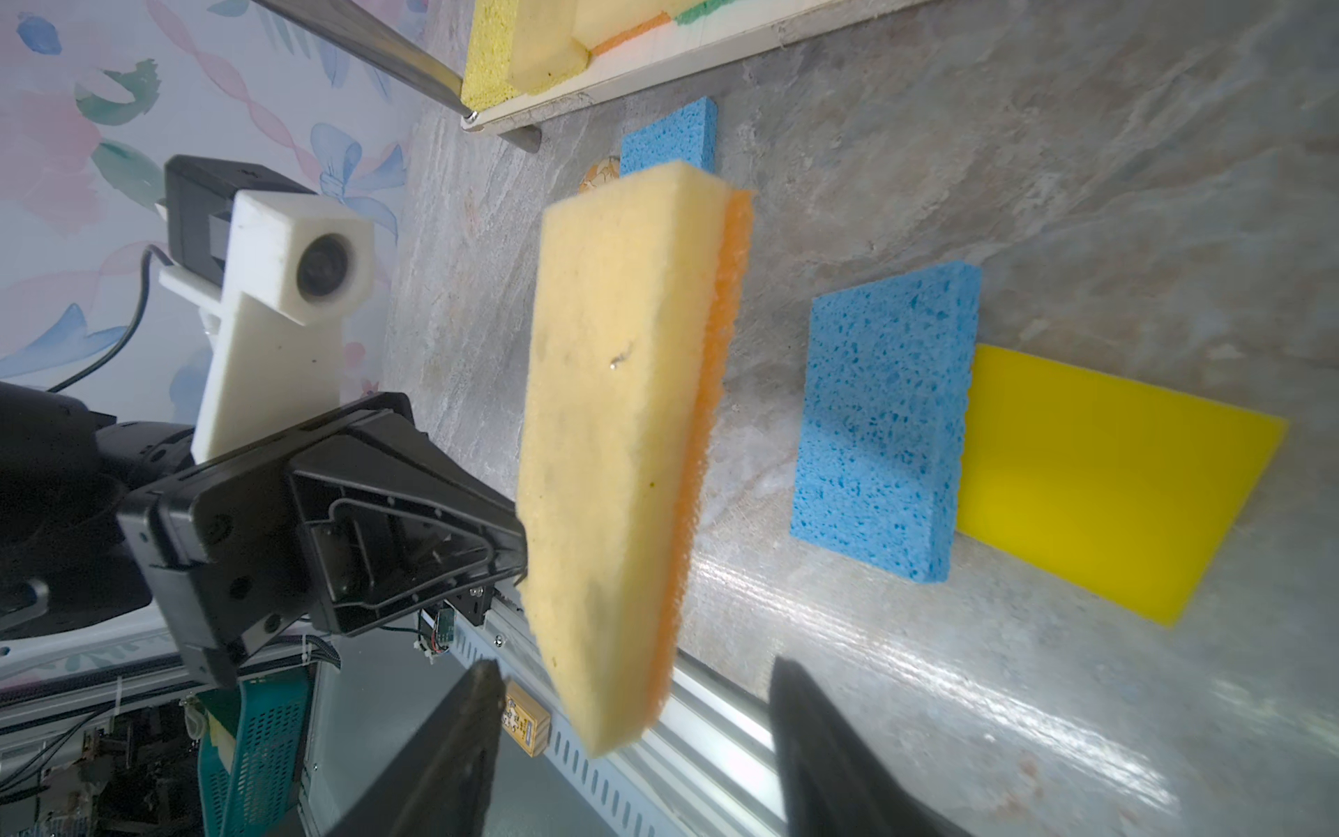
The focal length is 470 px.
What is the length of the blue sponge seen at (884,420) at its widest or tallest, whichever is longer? About 120 millimeters.
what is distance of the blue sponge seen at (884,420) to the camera About 206 millimeters.
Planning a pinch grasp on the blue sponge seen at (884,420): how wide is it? About 73 millimeters.
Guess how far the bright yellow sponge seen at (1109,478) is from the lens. About 165 millimeters.
